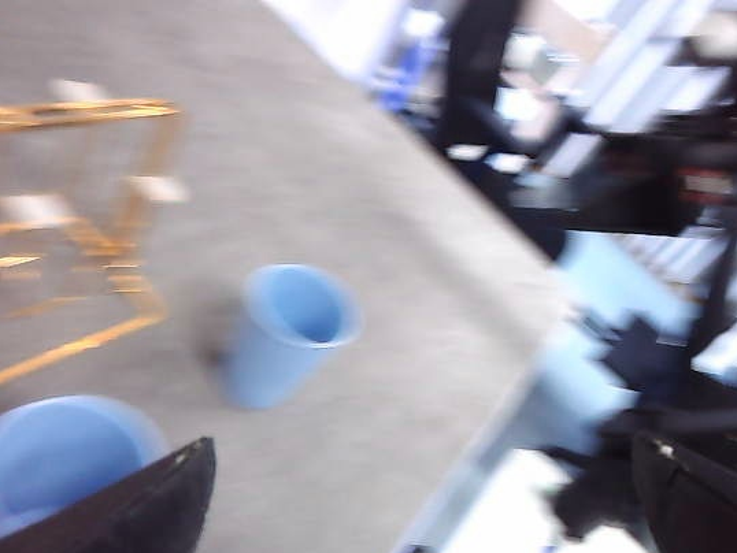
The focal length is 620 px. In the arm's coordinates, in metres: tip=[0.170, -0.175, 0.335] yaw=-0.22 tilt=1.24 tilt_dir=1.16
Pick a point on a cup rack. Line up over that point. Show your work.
Cup rack: pixel (80, 115)
Going straight down, the gripper lands: below the picture
Offset right in the picture ≈ -0.161 m
Offset up in the picture ≈ 0.288 m
Picture right, in the arm's axes = (cos(yaw), sin(yaw)) = (cos(-0.22), sin(-0.22)) = (0.976, -0.218)
Picture up, in the arm's axes = (-sin(yaw), cos(yaw)) = (0.218, 0.976)
Move = offset right × picture right + offset up × picture up = -0.161 × (0.976, -0.218) + 0.288 × (0.218, 0.976) = (-0.094, 0.316) m
Target = tip + move = (0.170, -0.175) + (-0.094, 0.316) = (0.076, 0.141) m
Length of the move = √((-0.094)² + 0.316²) = 0.330 m
Already lined up (within 0.02 m)? 0.330 ≥ 0.02, so no
